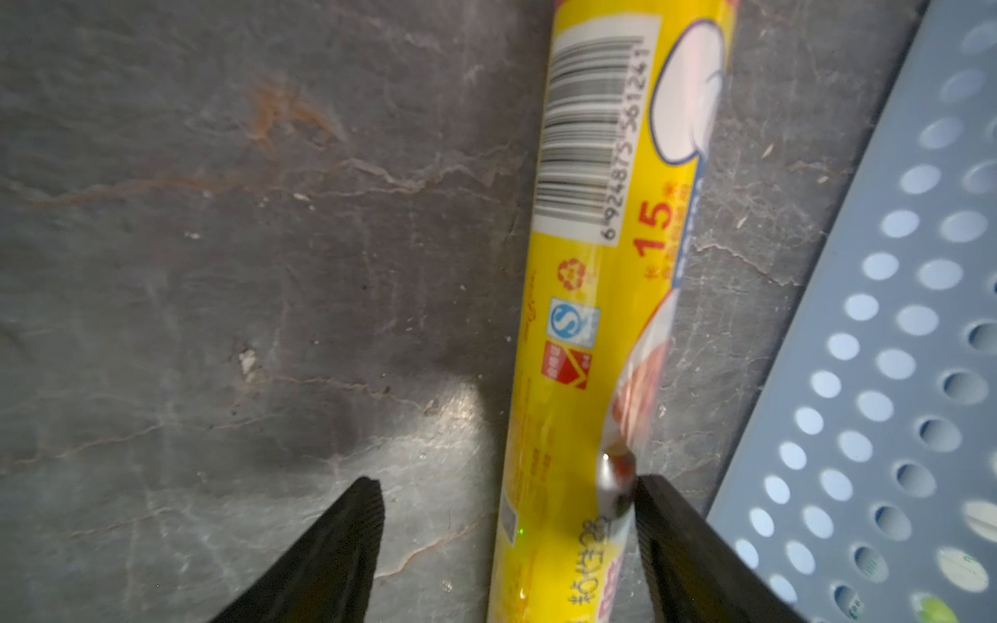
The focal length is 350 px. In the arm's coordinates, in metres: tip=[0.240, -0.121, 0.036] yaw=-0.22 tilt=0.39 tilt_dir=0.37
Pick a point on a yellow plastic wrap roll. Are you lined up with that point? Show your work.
Yellow plastic wrap roll: at (638, 55)
Spot straight below the gripper: (490, 473)
Offset right in the picture ≈ 0.026 m
Offset up in the picture ≈ 0.100 m
Picture right, in the arm's axes = (cos(yaw), sin(yaw)) = (cos(-0.22), sin(-0.22)) = (0.976, -0.218)
Picture up, in the arm's axes = (-sin(yaw), cos(yaw)) = (0.218, 0.976)
Move = offset right * picture right + offset up * picture up = 0.026 * (0.976, -0.218) + 0.100 * (0.218, 0.976) = (0.047, 0.092) m
New position = tip + move = (0.240, -0.121) + (0.047, 0.092) = (0.287, -0.029) m
Length of the move = sqrt(0.047^2 + 0.092^2) = 0.103 m
Lined up (within 0.02 m)? 0.103 >= 0.02, so no
